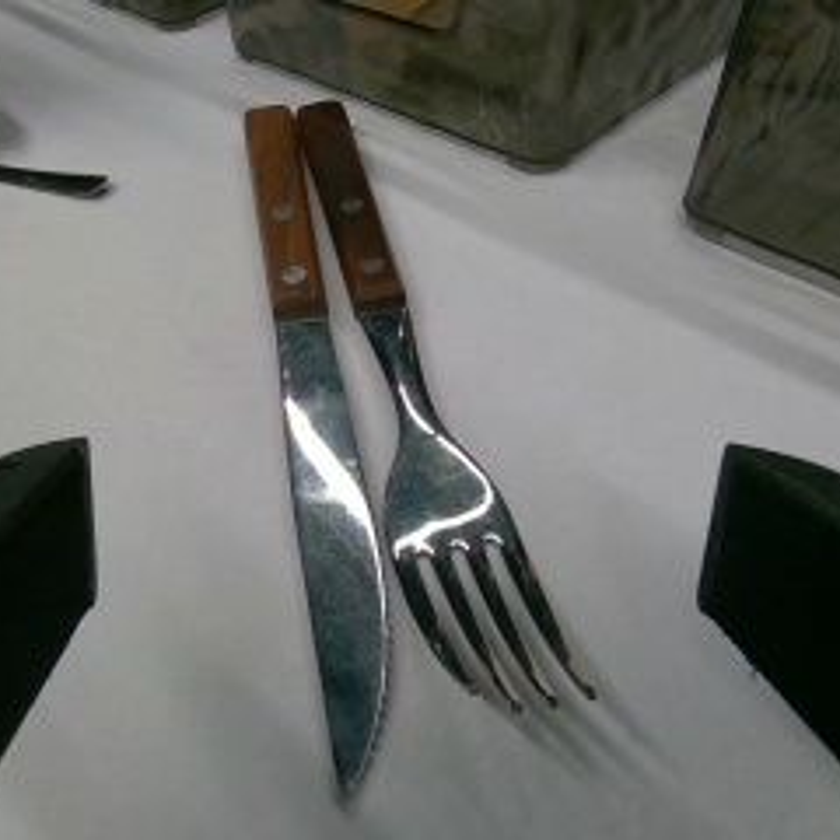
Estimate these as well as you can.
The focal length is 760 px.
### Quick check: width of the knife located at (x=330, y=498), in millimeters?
15

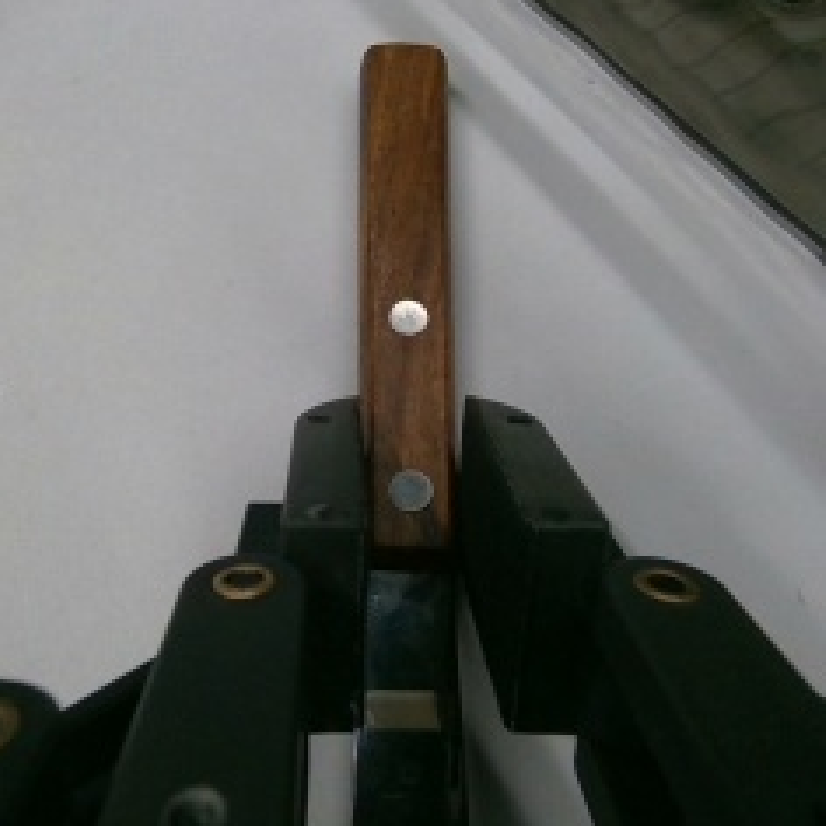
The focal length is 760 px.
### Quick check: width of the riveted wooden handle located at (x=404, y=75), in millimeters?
11

